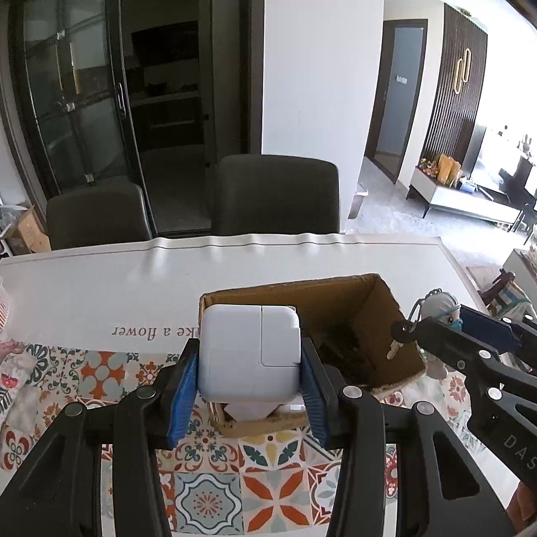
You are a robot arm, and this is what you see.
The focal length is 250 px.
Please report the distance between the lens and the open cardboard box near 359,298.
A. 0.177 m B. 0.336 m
B

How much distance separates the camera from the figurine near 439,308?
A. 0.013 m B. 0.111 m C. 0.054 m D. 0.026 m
B

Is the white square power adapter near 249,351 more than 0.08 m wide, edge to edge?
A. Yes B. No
B

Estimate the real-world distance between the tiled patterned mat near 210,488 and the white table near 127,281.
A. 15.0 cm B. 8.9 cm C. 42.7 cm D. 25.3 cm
C

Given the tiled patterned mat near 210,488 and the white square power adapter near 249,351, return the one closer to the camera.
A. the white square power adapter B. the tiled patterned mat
A

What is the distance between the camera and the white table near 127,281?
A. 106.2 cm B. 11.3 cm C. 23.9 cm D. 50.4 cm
D

